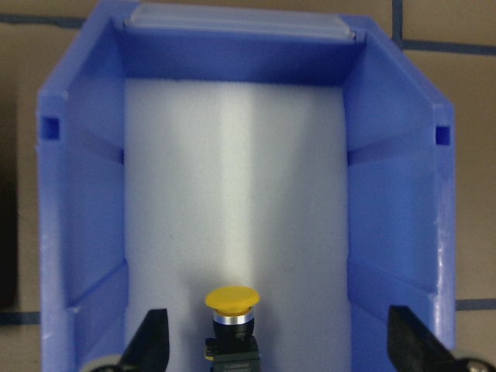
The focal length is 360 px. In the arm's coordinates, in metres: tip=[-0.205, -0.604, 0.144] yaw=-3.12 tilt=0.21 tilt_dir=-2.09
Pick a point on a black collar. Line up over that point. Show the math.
Black collar: at (233, 328)
Spot straight below the gripper: (248, 273)
Offset right in the picture ≈ -0.014 m
Offset up in the picture ≈ -0.033 m
Picture right, in the arm's axes = (cos(yaw), sin(yaw)) = (cos(-3.12), sin(-3.12)) = (-1.000, -0.022)
Picture up, in the arm's axes = (-sin(yaw), cos(yaw)) = (0.022, -1.000)
Move = offset right × picture right + offset up × picture up = -0.014 × (-1.000, -0.022) + (-0.033) × (0.022, -1.000) = (0.013, 0.033) m
Goal = tip + move = (-0.205, -0.604) + (0.013, 0.033) = (-0.192, -0.571) m
Distance to move = √(0.013² + 0.033²) = 0.035 m
Lined up already (within 0.02 m)? 0.035 ≥ 0.02, so no
